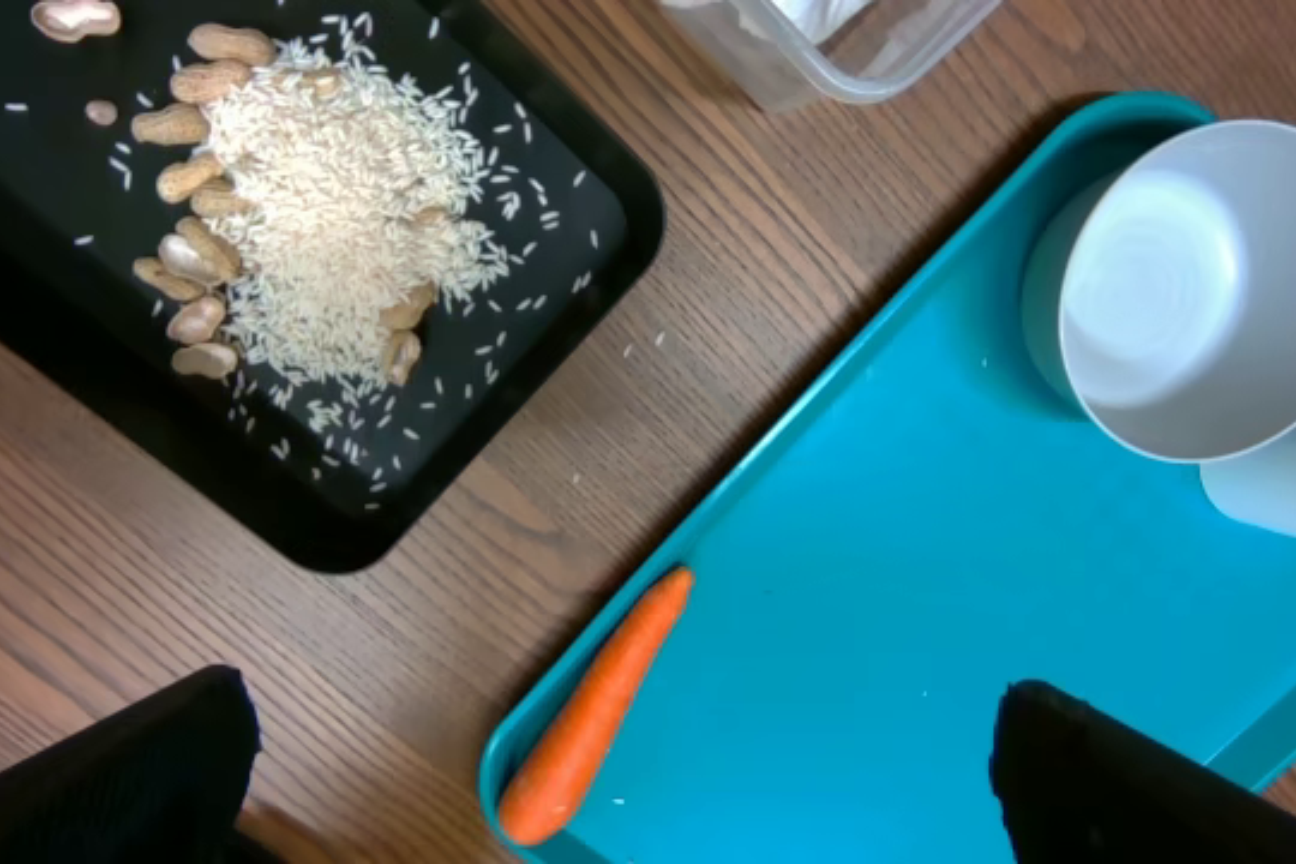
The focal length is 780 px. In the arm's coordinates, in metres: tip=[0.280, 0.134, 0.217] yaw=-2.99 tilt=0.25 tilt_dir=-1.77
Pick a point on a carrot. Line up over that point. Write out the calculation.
Carrot: pixel (546, 790)
Where the gripper would land: (573, 395)
Error right in the picture ≈ -0.012 m
Error up in the picture ≈ -0.161 m
Picture right, in the arm's axes = (cos(yaw), sin(yaw)) = (cos(-2.99), sin(-2.99)) = (-0.989, -0.151)
Picture up, in the arm's axes = (-sin(yaw), cos(yaw)) = (0.151, -0.989)
Move = error right × picture right + error up × picture up = -0.012 × (-0.989, -0.151) + (-0.161) × (0.151, -0.989) = (-0.012, 0.161) m
Goal = tip + move = (0.280, 0.134) + (-0.012, 0.161) = (0.268, 0.295) m
Distance to move = √((-0.012)² + 0.161²) = 0.161 m
Lined up already (within 0.02 m)? 0.161 ≥ 0.02, so no
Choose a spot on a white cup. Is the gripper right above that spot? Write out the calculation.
White cup: pixel (1203, 274)
Where the gripper would land: (573, 395)
Error right in the picture ≈ 0.256 m
Error up in the picture ≈ 0.052 m
Picture right, in the arm's axes = (cos(yaw), sin(yaw)) = (cos(-2.99), sin(-2.99)) = (-0.989, -0.151)
Picture up, in the arm's axes = (-sin(yaw), cos(yaw)) = (0.151, -0.989)
Move = error right × picture right + error up × picture up = 0.256 × (-0.989, -0.151) + 0.052 × (0.151, -0.989) = (-0.245, -0.090) m
Goal = tip + move = (0.280, 0.134) + (-0.245, -0.090) = (0.035, 0.044) m
Distance to move = √((-0.245)² + (-0.090)²) = 0.261 m
Lined up (within 0.02 m)? 0.261 ≥ 0.02, so no
